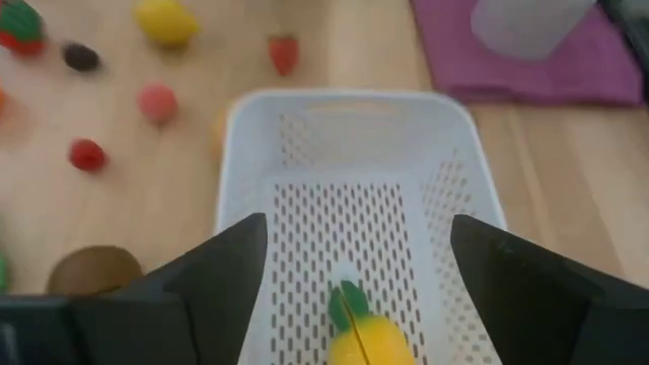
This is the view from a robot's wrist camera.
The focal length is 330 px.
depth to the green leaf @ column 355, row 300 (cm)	21.1
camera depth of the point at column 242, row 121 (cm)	20.1
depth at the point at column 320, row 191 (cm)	27.1
